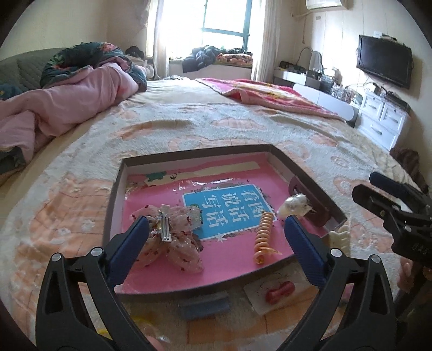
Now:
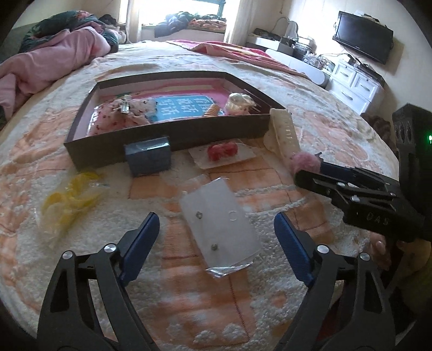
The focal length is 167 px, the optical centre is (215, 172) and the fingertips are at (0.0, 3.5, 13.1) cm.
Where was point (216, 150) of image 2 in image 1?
[274, 297]
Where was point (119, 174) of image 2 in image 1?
[173, 317]
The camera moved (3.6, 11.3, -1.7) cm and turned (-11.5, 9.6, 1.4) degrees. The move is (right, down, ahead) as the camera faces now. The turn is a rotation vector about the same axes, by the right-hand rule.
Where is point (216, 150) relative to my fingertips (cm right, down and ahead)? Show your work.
In image 1: (274, 297)
Lens distortion: too large to triangulate
Depth by eye ~ 16.3 cm
Right of the camera = (x - centre x) * depth / focal length = (216 - 215) * 16.3 / 167 = 0.1 cm
Down from the camera = (y - centre y) * depth / focal length = (150 - 172) * 16.3 / 167 = -2.1 cm
Offset = (right, down, depth) - fingertips = (0.1, -2.1, 16.3) - (0.0, 3.5, 13.1) = (0.1, -5.6, 3.2) cm
Between the fingers? no
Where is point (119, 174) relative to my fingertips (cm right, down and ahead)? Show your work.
In image 1: (173, 317)
Lens distortion: too large to triangulate
Depth by eye ~ 14.3 cm
Right of the camera ~ -9.3 cm
Down from the camera ~ 0.2 cm
Offset = (right, down, depth) - fingertips = (-9.3, 0.2, 14.3) - (0.0, 3.5, 13.1) = (-9.3, -3.3, 1.2) cm
Between the fingers? no
